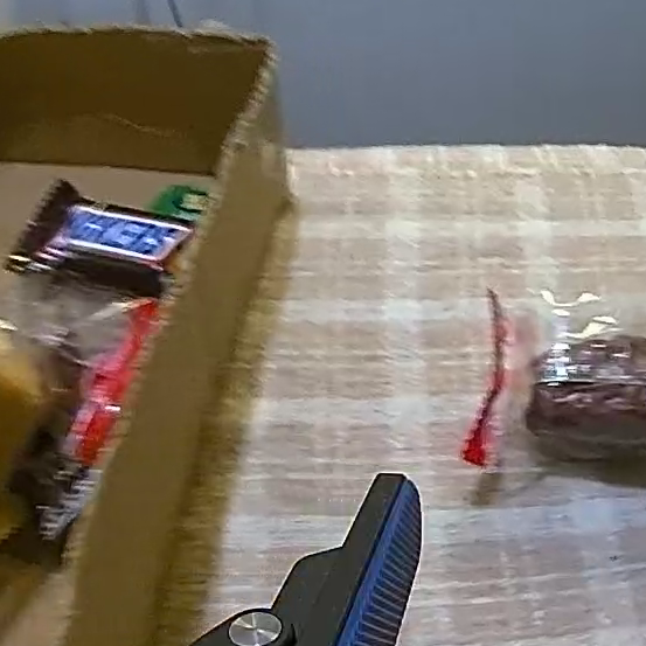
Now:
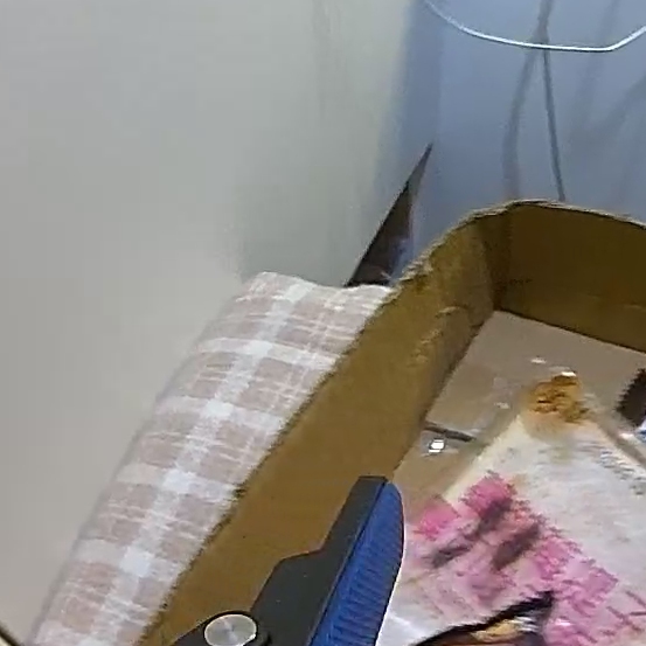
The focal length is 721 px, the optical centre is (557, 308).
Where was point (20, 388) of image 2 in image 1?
out of view
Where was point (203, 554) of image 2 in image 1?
out of view
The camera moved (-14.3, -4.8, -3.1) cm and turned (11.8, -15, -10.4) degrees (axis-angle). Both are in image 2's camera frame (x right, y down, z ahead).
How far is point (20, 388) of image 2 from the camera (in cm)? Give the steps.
In image 1: out of view, so can't triangulate
Depth ≈ 19.4 cm
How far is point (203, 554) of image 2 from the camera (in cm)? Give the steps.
In image 1: out of view, so can't triangulate
Depth ≈ 16.3 cm
